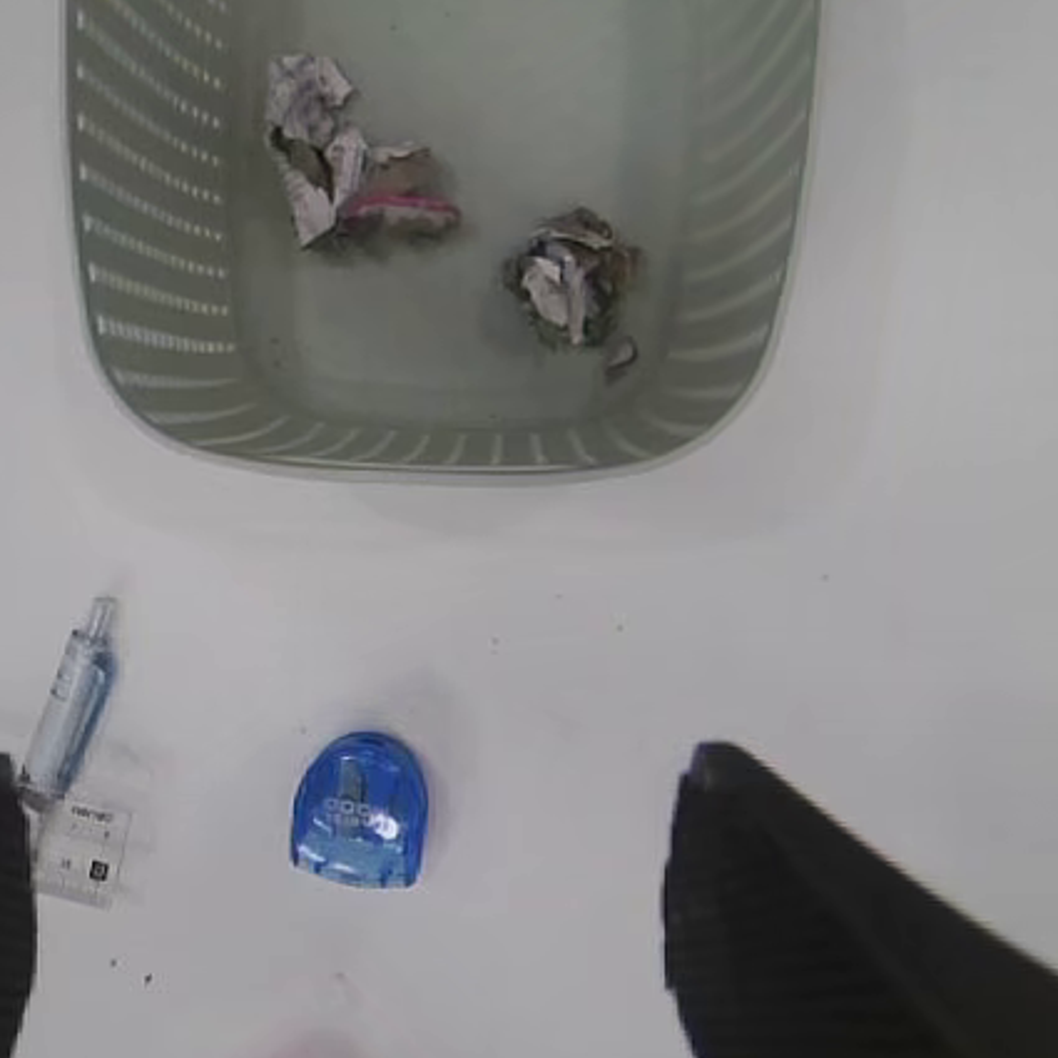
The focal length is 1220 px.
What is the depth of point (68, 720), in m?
0.355
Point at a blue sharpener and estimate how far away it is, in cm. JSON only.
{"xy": [362, 812], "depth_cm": 33.2}
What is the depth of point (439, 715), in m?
0.348
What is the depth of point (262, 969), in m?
0.357
